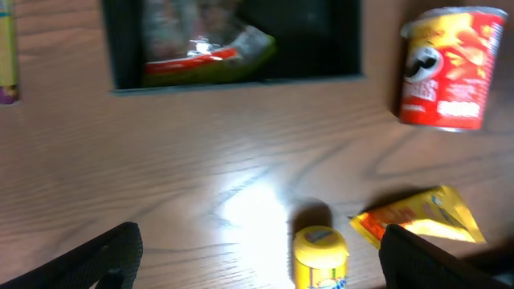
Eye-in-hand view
For alignment with the can at (x=454, y=35), the direction of travel is right.
Horizontally, the yellow packet at (x=432, y=213) is offset from the gripper to the right.
Before approaching the box at (x=313, y=26), the arm must first move 5.7 centimeters to the right and 6.4 centimeters up.
In this image, the depth of the yellow packet at (x=432, y=213) is roughly 28.2 centimeters.
